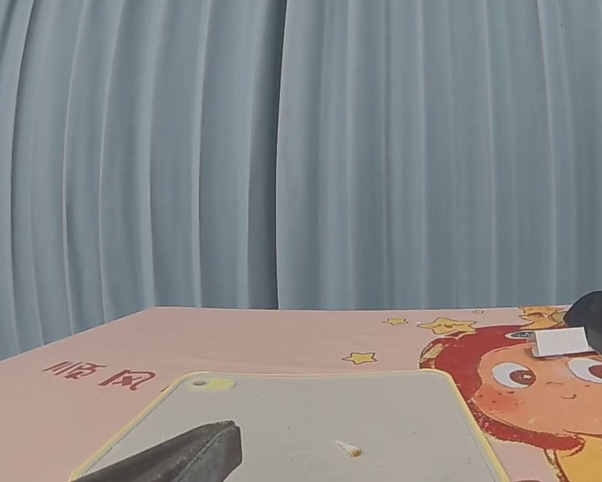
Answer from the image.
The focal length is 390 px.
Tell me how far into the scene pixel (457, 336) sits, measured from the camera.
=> roughly 45.5 cm
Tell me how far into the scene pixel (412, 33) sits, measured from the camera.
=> roughly 105.3 cm
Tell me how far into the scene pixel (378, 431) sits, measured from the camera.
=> roughly 24.9 cm
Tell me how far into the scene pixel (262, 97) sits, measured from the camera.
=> roughly 117.7 cm
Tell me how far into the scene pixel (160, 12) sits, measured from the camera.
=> roughly 127.0 cm
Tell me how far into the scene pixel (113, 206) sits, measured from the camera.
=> roughly 137.5 cm
